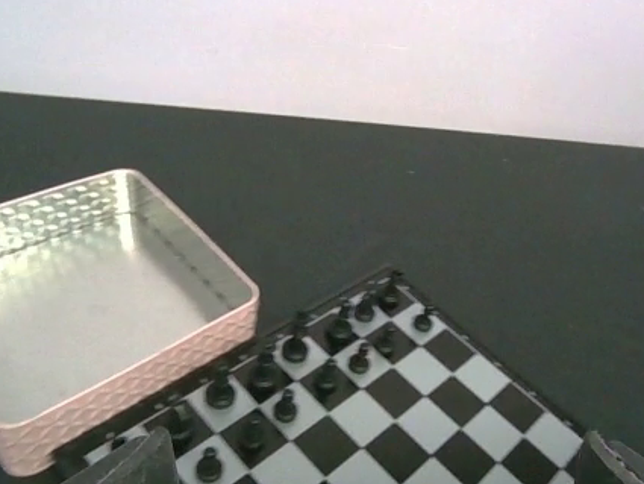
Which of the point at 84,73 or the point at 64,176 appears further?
the point at 84,73

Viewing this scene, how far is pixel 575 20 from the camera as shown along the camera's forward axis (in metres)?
0.68

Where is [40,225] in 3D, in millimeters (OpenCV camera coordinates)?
(-209, -12, 461)

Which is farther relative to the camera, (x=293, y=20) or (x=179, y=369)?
(x=293, y=20)

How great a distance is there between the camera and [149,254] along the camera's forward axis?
479mm

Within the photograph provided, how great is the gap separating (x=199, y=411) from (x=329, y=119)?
450 mm

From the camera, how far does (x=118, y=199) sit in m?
0.49

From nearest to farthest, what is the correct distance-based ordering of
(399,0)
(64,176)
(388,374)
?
1. (388,374)
2. (64,176)
3. (399,0)

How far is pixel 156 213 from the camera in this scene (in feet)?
1.56

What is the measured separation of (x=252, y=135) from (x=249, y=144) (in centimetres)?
1.8

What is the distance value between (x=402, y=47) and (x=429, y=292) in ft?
1.05

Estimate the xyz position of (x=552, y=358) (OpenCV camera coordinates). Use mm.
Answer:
(188, 95, 466)

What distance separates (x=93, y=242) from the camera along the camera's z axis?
1.572ft

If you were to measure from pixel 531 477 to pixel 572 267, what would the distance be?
0.843 ft

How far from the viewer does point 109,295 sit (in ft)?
1.45

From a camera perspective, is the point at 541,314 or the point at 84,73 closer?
the point at 541,314

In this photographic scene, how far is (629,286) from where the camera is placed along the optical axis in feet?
1.82

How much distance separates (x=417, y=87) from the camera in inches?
28.25

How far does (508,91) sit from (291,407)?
1.745 ft

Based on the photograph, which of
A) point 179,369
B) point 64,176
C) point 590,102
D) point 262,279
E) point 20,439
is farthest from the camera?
point 590,102

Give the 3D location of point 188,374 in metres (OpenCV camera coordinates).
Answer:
(-0.086, 0.086, 0.390)

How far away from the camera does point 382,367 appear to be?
1.358ft

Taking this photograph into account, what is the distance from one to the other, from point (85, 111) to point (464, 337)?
0.44 m
